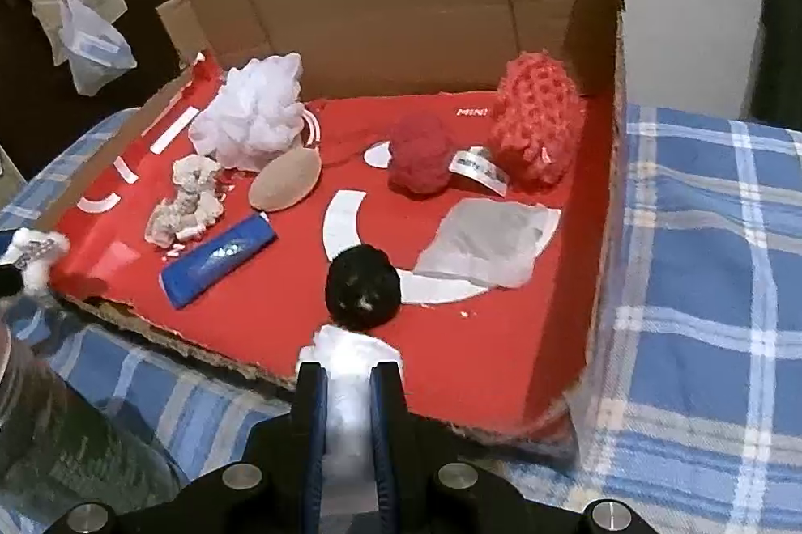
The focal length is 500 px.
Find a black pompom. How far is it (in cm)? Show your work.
Location: (364, 291)
Edge pixels: (348, 249), (374, 326)
Size in pixels = √((374 − 348)² + (326 − 249)²) = 81 px
Physical size ≈ 3.7 cm
Depth = focal length × physical size / size in pixels = 500 × 3.7 / 81 = 22.8 cm
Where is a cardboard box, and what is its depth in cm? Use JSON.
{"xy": [431, 2], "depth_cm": 31.5}
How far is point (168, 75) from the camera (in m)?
1.635
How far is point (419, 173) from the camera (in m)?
0.276
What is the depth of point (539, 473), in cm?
16.1
